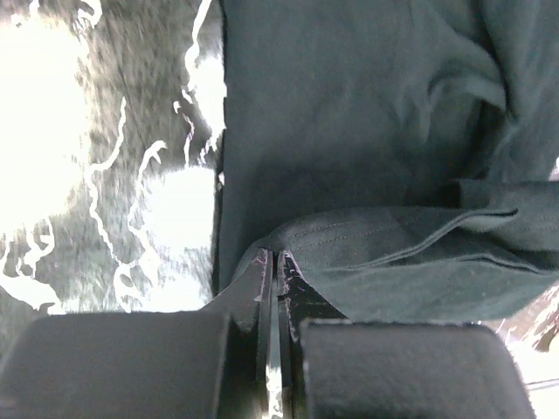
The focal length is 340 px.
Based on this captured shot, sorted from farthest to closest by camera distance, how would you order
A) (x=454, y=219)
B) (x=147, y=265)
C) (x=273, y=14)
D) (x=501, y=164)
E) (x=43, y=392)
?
(x=501, y=164) > (x=147, y=265) > (x=454, y=219) > (x=273, y=14) > (x=43, y=392)

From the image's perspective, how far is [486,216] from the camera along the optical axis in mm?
185

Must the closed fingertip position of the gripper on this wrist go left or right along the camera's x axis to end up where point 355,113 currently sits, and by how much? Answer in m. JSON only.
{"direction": "right", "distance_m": 0.044}

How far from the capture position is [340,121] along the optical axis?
188 mm

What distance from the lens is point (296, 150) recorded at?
187 millimetres

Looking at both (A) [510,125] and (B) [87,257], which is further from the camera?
(A) [510,125]

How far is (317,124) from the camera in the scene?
0.605 ft

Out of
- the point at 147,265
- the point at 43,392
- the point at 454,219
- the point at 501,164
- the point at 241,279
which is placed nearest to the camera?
the point at 43,392

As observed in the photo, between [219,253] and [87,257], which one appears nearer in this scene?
[87,257]

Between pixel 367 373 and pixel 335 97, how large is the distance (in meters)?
0.170

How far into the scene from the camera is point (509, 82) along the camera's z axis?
7.73 inches

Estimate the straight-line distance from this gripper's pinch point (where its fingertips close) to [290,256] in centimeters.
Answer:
1.6

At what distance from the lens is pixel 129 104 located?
0.156 m

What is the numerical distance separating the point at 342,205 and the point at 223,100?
0.307 ft

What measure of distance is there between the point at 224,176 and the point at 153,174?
0.121 feet

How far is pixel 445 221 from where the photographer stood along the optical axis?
17.6 cm

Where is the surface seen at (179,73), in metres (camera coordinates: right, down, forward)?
(-0.047, -0.064, 0.156)

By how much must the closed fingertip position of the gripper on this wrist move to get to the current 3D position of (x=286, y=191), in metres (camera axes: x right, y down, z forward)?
(0.005, -0.031, 0.047)

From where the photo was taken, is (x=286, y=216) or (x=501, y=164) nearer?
(x=286, y=216)

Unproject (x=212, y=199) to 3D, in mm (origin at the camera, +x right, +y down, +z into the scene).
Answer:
(-38, -7, 193)

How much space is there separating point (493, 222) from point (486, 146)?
58 millimetres

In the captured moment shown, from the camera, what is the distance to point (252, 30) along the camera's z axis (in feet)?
0.512

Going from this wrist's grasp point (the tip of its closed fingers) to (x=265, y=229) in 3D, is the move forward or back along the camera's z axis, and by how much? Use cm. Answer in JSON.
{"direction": "forward", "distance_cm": 5.2}

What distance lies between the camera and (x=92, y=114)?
153mm

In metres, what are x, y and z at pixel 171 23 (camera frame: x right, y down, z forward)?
(-0.047, -0.082, 0.146)

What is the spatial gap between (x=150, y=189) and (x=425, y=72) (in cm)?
16.4

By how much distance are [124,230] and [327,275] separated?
0.111m
